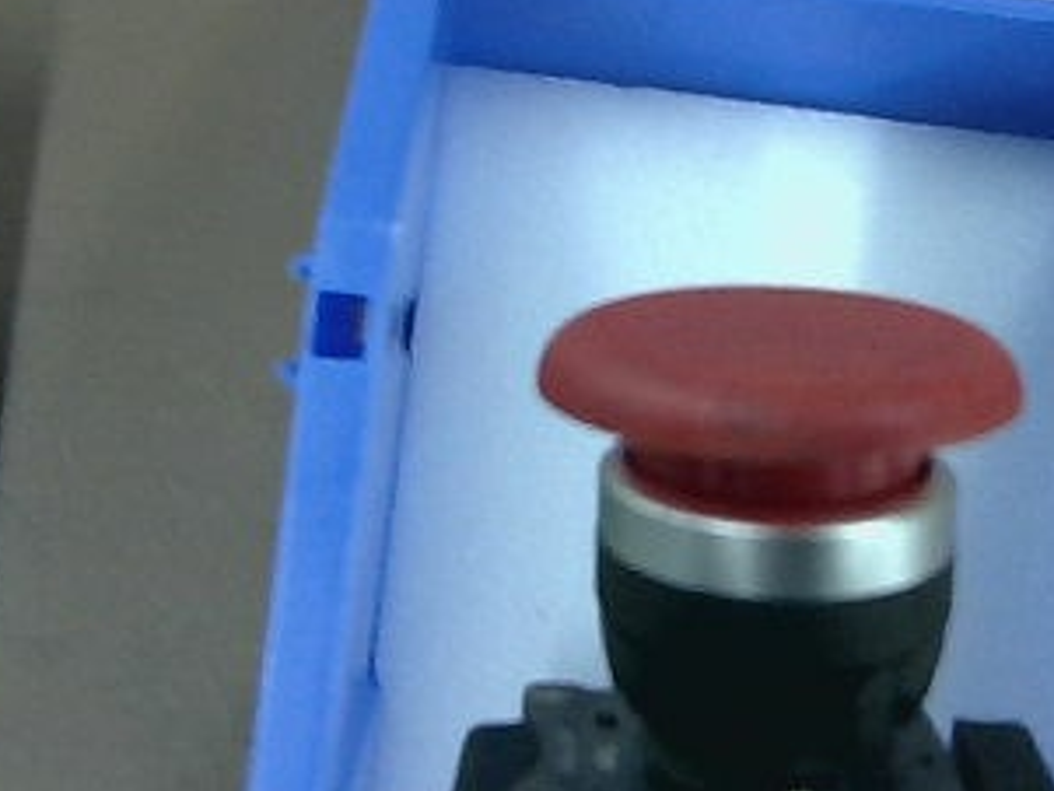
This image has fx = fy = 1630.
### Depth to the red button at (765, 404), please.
13cm

